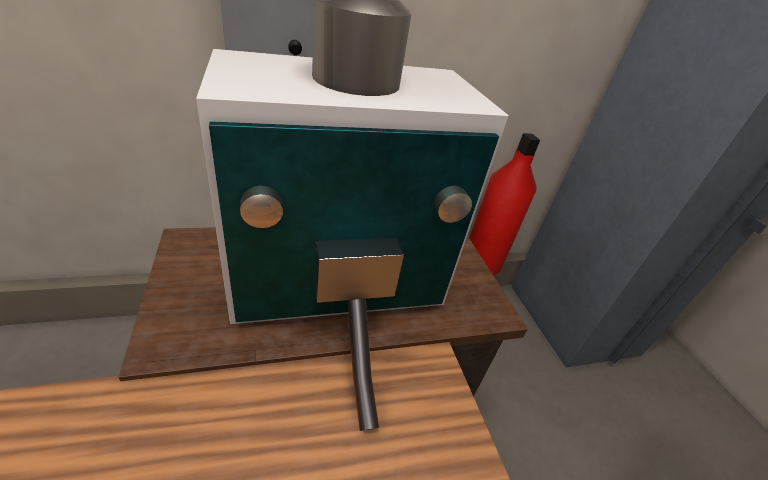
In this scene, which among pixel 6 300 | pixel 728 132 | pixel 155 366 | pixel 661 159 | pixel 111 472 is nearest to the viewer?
pixel 111 472

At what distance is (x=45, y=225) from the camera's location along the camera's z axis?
1884mm

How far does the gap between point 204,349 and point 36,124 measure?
1279mm

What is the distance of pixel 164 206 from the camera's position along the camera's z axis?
1969 millimetres

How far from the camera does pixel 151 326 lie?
3.973 ft

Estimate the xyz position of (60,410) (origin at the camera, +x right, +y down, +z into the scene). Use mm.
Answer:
(-831, 438, 1001)

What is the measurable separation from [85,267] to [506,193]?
2.29 meters

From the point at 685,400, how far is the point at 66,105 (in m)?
3.54

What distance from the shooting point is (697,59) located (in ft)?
5.26

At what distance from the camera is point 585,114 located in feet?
7.31

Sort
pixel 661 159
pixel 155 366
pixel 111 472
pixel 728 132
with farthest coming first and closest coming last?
pixel 661 159
pixel 728 132
pixel 155 366
pixel 111 472

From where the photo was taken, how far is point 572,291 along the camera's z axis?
7.632 ft

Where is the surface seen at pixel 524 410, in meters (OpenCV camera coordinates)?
(0.770, 0.934, 2.136)

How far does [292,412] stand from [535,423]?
1.55 metres

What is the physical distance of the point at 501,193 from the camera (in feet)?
6.94

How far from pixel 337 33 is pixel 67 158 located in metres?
1.53

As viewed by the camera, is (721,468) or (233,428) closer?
(233,428)

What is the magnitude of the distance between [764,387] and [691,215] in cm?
138.2

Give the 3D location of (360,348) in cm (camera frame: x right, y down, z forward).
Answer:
(-6.8, 31.5, 113.0)

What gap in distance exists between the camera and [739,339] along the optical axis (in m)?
2.37

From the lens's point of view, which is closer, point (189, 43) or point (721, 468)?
point (189, 43)

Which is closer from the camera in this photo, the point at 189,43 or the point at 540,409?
the point at 189,43

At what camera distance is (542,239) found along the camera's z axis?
2567 mm
